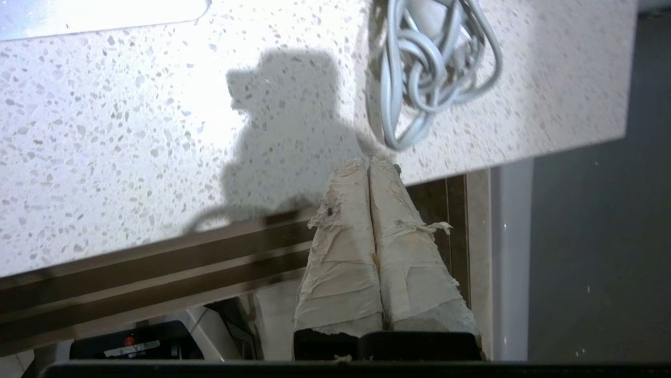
Camera distance of the surface at (584, 118)? Give it in centimetres. 27.5 centimetres
How far would I have to move to get from the surface at (584, 118) to the surface at (60, 92) in a straight line? Give it in centimetres. 37.0 centimetres
is the surface at (85, 90) closer than 8.5 centimetres to the camera
Answer yes or no. no
Depth to the surface at (60, 92), please. Give it in centimetres. 18.2 centimetres
What's the distance to the surface at (299, 20) from the camera position? Give it in centimetres. 20.4 centimetres
The surface at (237, 157): more than 16 centimetres from the lens or not? Answer yes or no. yes
Find the depth of the surface at (332, 113). Give it in centimetres. 22.2 centimetres
